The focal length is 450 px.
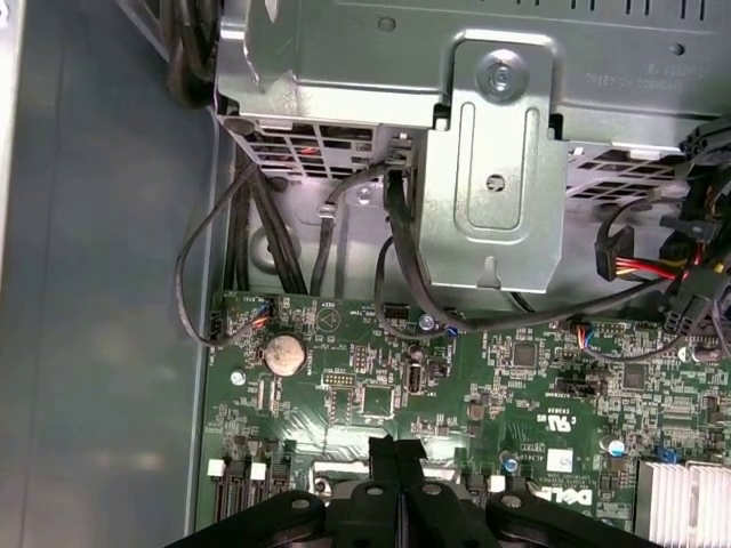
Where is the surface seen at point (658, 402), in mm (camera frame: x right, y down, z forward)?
(152, 64, 233)

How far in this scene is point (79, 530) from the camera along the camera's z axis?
13.4 centimetres

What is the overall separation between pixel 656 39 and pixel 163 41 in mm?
168

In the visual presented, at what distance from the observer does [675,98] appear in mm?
153

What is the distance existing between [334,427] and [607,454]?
14.2 centimetres

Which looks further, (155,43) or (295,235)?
(295,235)

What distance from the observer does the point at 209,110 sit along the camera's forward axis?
0.705ft

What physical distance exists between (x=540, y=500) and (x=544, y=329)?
0.143 m

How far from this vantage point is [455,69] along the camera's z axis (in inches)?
5.97

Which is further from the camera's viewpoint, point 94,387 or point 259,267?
point 259,267

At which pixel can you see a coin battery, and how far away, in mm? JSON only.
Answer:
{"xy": [283, 355], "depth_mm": 226}

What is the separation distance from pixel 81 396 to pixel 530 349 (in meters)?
0.196

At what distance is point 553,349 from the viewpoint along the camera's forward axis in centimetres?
23.3

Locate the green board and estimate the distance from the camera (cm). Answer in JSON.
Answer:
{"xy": [377, 394], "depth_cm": 23.2}

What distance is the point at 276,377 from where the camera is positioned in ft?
0.760

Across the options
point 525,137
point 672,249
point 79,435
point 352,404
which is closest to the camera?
point 79,435

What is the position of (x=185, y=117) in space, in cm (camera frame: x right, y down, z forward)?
(-7.6, -6.9, 18.9)

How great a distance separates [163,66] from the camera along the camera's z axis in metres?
0.166

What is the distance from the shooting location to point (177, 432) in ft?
0.675
